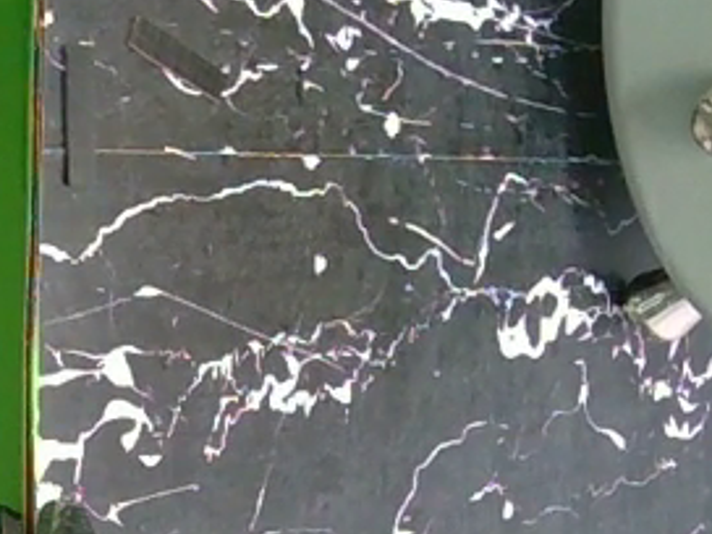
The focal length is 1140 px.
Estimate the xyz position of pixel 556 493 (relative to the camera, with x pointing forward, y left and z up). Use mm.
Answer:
(408, -66, -78)

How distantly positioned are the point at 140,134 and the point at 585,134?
20.0 centimetres

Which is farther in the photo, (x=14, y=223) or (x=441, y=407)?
(x=441, y=407)

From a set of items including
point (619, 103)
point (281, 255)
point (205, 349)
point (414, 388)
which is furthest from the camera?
point (619, 103)

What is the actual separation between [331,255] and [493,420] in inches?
3.82

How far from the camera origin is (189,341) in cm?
27.1

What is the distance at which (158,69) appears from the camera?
0.863ft

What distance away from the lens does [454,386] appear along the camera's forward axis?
359 millimetres

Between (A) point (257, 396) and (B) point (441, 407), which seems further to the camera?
(B) point (441, 407)

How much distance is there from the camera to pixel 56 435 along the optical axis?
0.240m

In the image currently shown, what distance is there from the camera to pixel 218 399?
0.279 meters

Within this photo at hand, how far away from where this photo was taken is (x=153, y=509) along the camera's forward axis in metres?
0.262

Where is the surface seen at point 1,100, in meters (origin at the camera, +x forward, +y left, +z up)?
(0.151, 0.048, 0.023)

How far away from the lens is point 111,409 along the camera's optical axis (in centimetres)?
25.2

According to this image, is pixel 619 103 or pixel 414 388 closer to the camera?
pixel 414 388

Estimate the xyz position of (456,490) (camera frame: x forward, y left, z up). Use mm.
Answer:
(361, -30, -69)

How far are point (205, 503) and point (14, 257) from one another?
0.140m

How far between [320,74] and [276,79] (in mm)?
17

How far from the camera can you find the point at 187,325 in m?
0.271

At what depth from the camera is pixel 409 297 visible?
1.117ft

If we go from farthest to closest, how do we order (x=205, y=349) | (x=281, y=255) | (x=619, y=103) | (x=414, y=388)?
1. (x=619, y=103)
2. (x=414, y=388)
3. (x=281, y=255)
4. (x=205, y=349)

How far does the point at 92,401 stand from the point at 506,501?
7.04 inches
